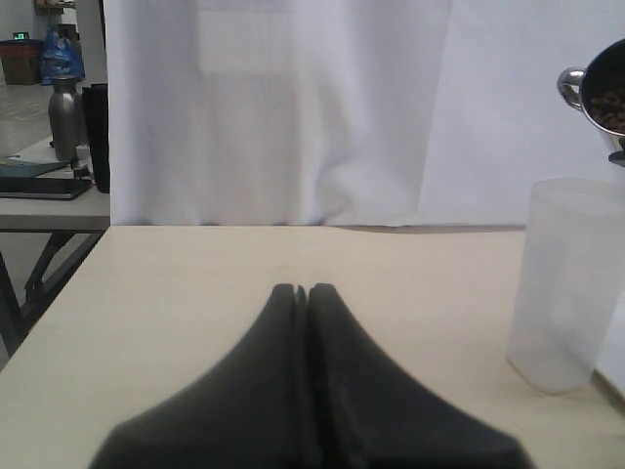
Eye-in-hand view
For this image, is the container at (569, 284) less than 160 mm away from the camera? Yes or no?
Answer: No.
Would you say pixel (25, 244) or pixel (274, 319) is farther from the camera?
Answer: pixel (25, 244)
How far would I have to move to get from the container at (569, 284) to pixel (533, 89) in a straight line in mm?
Answer: 356
